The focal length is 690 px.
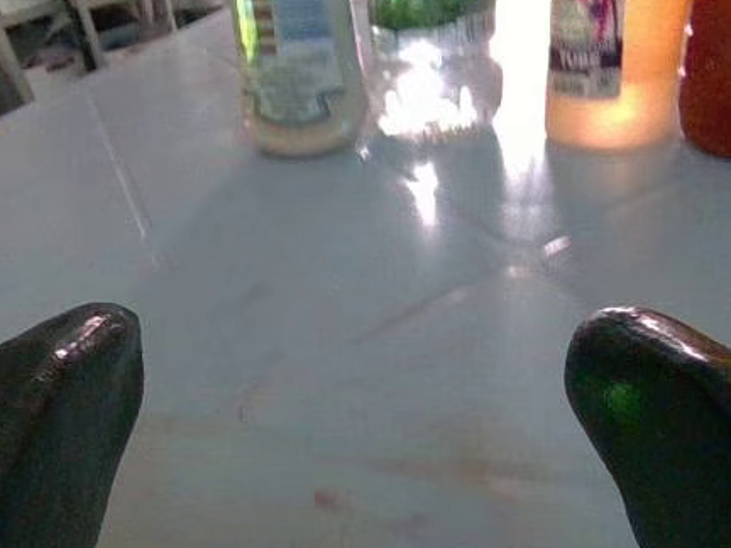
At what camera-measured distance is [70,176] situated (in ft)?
1.159

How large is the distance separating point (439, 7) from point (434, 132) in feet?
0.184

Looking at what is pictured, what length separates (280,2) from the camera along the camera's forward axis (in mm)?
293

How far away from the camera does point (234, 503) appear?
15.3 cm

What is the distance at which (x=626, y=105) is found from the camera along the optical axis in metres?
0.287

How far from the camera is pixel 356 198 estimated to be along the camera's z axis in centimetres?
28.7

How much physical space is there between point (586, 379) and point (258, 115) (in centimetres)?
25.7

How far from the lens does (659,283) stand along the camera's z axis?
21.2cm

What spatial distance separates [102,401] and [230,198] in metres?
0.225

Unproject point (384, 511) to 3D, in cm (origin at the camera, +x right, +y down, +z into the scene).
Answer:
(0.4, 5.1, 14.7)

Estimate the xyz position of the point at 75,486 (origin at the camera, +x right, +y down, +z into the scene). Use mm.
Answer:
(-32, 24, 74)

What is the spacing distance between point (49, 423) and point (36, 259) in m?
0.229

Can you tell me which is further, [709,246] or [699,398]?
[709,246]

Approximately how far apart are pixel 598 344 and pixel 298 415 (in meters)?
0.098

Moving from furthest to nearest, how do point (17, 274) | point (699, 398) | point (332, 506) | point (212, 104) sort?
point (212, 104)
point (17, 274)
point (332, 506)
point (699, 398)

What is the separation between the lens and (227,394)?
0.185 m

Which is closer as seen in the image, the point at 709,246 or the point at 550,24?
the point at 709,246

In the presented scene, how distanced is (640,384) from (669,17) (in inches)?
9.15

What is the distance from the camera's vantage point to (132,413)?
0.101 m

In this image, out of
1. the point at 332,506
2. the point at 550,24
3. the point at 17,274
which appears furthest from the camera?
the point at 550,24

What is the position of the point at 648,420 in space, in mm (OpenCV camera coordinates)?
(34, 18, 84)

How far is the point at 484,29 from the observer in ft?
0.999

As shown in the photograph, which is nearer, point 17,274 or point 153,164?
point 17,274
